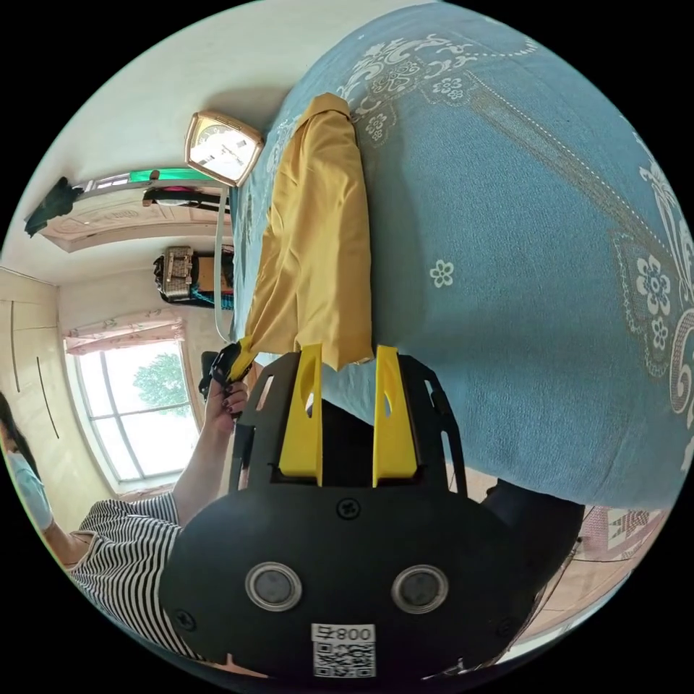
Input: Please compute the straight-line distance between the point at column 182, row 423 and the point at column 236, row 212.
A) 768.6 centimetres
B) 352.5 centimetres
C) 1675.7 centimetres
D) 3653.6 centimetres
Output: B
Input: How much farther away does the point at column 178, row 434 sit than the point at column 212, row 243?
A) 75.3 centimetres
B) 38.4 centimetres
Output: A
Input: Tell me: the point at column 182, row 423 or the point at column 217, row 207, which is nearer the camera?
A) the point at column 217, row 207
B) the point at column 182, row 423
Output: A
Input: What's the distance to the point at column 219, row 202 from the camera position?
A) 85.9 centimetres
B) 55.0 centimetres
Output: A
